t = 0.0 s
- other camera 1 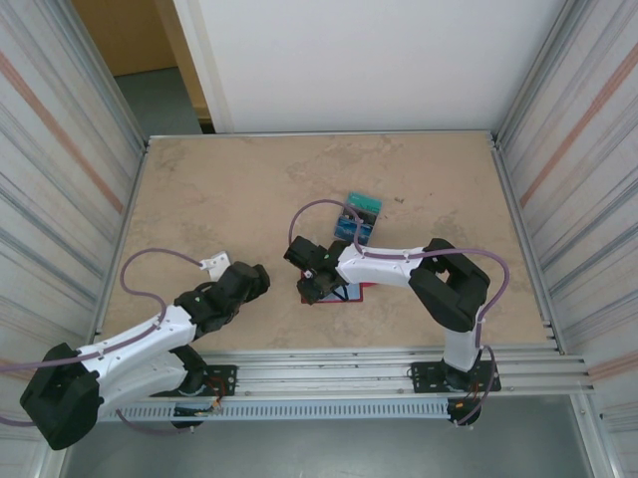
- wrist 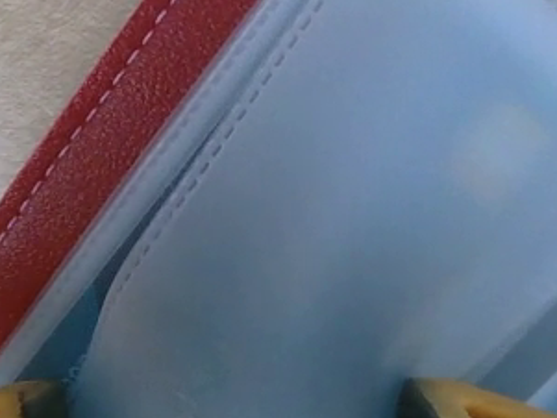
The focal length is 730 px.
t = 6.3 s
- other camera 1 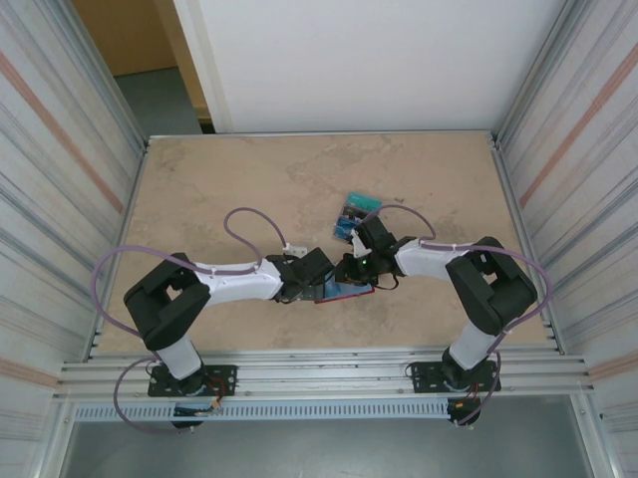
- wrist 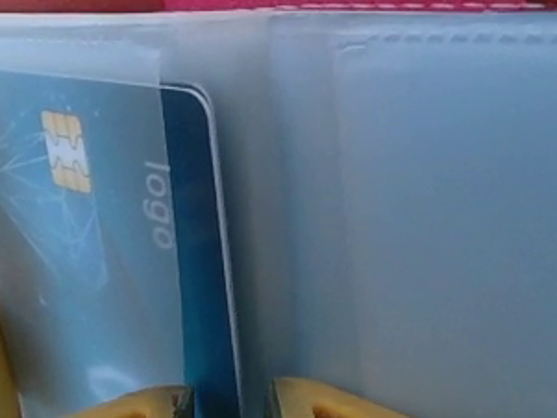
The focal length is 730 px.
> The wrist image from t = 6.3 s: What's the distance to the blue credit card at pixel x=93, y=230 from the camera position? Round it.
About 4 inches.
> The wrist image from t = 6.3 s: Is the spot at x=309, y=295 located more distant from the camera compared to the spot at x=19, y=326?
no
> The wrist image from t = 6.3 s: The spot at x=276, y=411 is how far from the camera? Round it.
The camera is 3 inches from the spot at x=276, y=411.
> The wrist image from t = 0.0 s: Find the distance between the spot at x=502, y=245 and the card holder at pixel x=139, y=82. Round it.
It comes to 2 inches.
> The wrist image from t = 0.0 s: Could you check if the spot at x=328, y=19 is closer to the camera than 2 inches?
no
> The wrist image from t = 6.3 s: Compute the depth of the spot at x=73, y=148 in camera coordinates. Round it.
About 4 inches.
